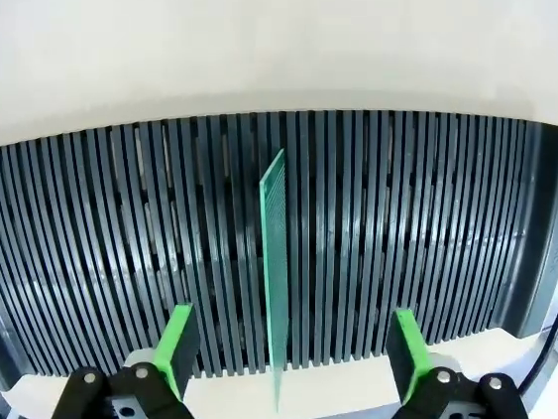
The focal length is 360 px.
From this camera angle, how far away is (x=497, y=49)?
209 mm

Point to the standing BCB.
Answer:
[276, 265]

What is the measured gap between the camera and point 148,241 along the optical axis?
0.651ft

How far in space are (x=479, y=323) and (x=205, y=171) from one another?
251 millimetres

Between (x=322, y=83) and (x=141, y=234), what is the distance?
5.54 inches

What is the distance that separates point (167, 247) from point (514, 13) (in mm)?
305

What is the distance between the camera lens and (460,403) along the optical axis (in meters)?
0.082

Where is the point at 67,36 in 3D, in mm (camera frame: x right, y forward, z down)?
(-131, 174, -107)

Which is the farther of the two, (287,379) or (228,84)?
(287,379)

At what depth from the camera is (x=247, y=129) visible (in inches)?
7.34

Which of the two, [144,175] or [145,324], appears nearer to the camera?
[144,175]

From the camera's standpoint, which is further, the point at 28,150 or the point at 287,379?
the point at 287,379

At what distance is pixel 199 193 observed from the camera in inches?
7.83

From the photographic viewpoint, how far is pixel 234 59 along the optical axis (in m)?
0.194

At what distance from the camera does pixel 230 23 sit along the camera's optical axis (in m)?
0.187

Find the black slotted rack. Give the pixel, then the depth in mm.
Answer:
(417, 216), 216 mm

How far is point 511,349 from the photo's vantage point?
314 millimetres

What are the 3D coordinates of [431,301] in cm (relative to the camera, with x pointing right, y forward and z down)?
(11.4, 24.2, 6.8)

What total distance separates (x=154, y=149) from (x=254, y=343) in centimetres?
14.5
